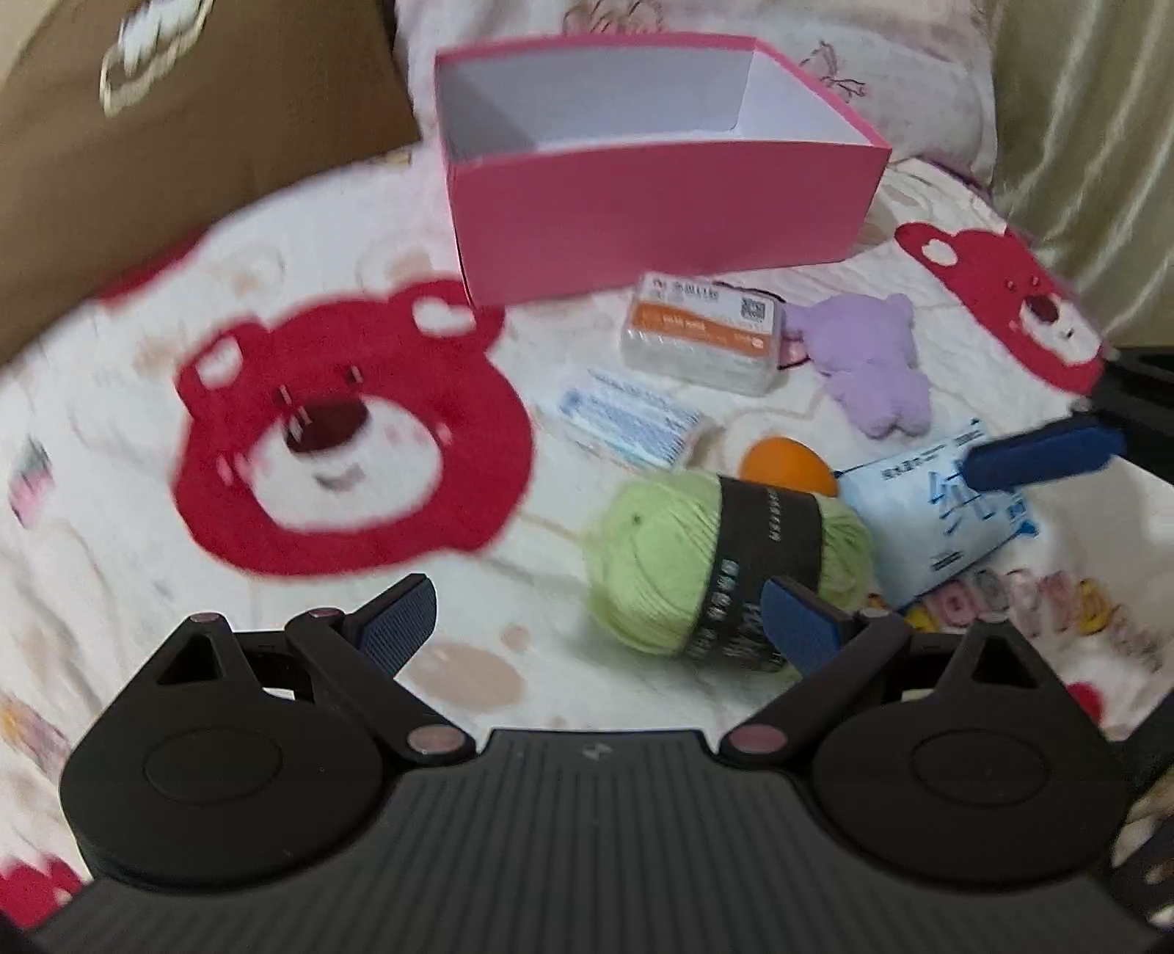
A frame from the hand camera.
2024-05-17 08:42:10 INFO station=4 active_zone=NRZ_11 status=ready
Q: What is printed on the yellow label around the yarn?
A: The label is black, not yellow.
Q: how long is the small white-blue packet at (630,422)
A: 7.5cm
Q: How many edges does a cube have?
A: Twelve edges
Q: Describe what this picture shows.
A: A gripper faces a bed with a bear-patterned cover, on which lie an open pink box, a skein of green yarn, a purple plush toy, some packets and other small items.
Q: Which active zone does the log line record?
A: The active zone recorded is NRZ_11.
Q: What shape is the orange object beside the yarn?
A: It looks round, like a ball.
